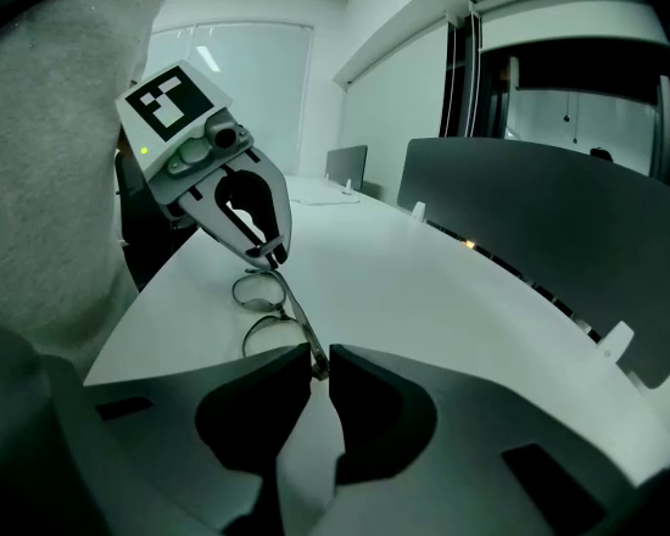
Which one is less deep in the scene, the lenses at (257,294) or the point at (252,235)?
point at (252,235)
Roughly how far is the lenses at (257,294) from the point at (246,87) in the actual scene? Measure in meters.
2.132
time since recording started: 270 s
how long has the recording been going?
270 seconds
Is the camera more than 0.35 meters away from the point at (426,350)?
No.
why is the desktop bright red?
it isn't red, it's white
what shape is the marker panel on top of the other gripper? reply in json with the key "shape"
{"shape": "square"}
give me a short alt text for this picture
two grippers hold a pair of glasses over a white desk in an office.
